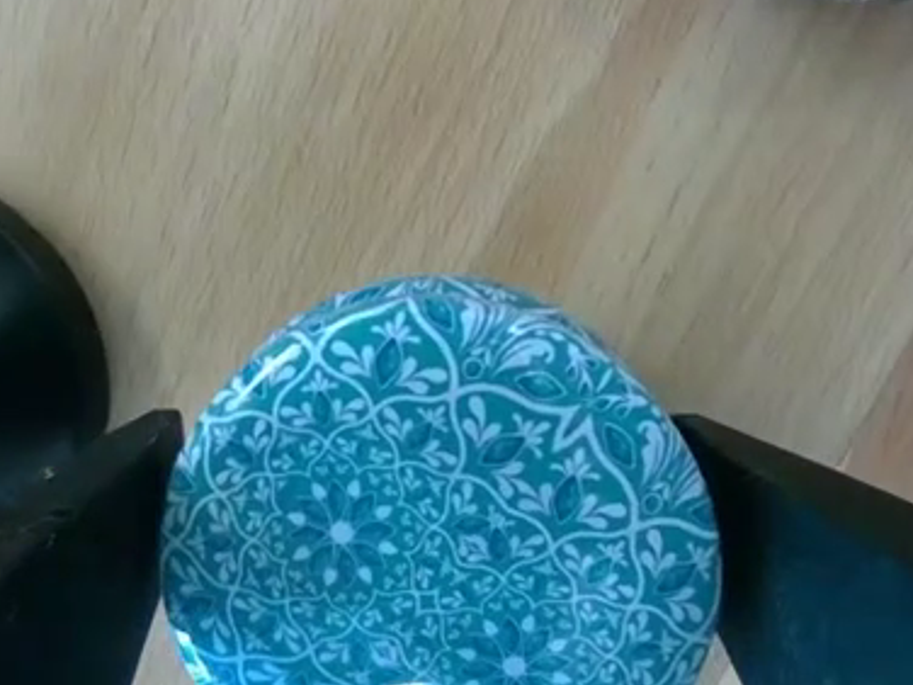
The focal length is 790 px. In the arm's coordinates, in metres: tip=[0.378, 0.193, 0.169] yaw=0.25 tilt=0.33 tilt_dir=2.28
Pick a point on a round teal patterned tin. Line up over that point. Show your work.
Round teal patterned tin: at (440, 521)
Spot straight below the gripper: (428, 465)
Offset right in the image ≈ 0.003 m
Offset up in the image ≈ 0.000 m
Image right, in the arm's axes = (cos(yaw), sin(yaw)) = (cos(0.25), sin(0.25)) = (0.969, 0.247)
Image up, in the arm's axes = (-sin(yaw), cos(yaw)) = (-0.247, 0.969)
Move = offset right × image right + offset up × image up = 0.003 × (0.969, 0.247) + 0.000 × (-0.247, 0.969) = (0.003, 0.001) m
New position = tip + move = (0.378, 0.193) + (0.003, 0.001) = (0.381, 0.194) m
Distance to move = √(0.003² + 0.001²) = 0.003 m
Lined up to begin with (within 0.02 m)? 0.003 < 0.02, so yes
